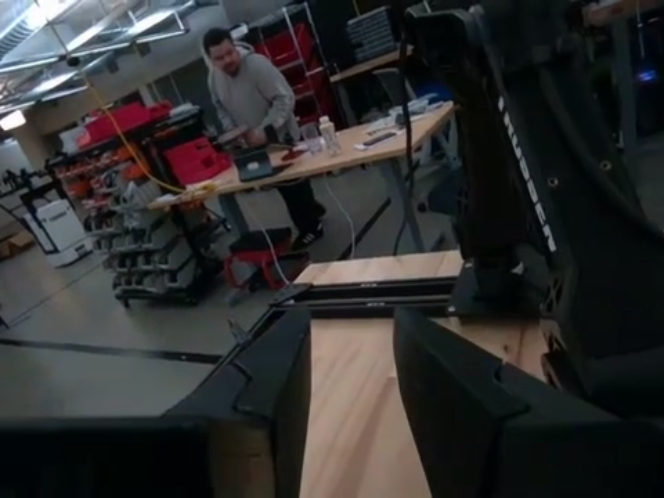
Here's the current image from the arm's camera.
Operator: I'd like to know which is nearer the camera: the surface at <637, 372> or the surface at <529, 86>.
Robot: surface at <637, 372>
Operator: I'd like to know which is nearer the camera: the surface at <567, 251> or the surface at <4, 350>.
Robot: surface at <567, 251>
Operator: I'd like to know which is nearer the camera: the surface at <177, 386> or the surface at <406, 383>.
Robot: surface at <406, 383>
Operator: For this image, determine the depth of the surface at <325, 144>. Give it in mm. Just the number.
Robot: 2172
Operator: How far do you reckon the surface at <406, 383> is from the surface at <529, 86> in mm? Just the number.
Robot: 198
